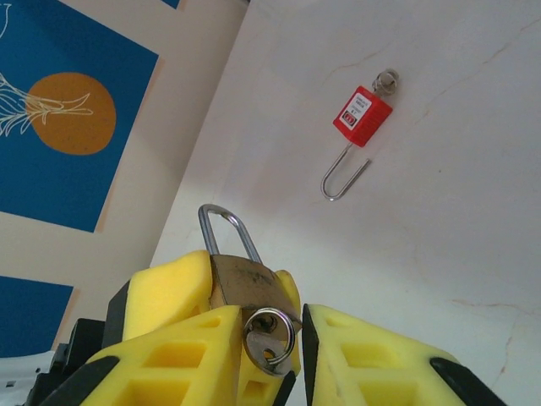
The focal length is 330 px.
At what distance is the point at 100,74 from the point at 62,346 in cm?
66.1

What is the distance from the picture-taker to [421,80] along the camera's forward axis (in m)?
0.29

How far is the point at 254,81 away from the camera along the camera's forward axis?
0.58 m

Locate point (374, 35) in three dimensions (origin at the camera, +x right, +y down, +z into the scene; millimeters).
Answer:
(114, -179, 354)

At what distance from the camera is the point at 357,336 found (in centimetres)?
7.2

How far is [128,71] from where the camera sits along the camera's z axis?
2.267 ft

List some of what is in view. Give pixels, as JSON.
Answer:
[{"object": "steel shackle", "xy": [226, 230]}]

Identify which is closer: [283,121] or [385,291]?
[385,291]

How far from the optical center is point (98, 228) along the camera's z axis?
0.71 m

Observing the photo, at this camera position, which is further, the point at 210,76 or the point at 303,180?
the point at 210,76

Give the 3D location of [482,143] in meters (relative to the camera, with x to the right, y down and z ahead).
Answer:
(0.148, -0.041, 0.228)

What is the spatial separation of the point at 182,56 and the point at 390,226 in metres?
0.65

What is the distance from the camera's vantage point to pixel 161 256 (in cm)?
69.4

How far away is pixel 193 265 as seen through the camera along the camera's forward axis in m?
0.11

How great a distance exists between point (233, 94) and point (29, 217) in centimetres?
47.0

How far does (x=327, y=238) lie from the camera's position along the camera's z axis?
321mm

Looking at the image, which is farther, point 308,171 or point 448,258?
point 308,171

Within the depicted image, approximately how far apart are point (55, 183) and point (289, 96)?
0.51m
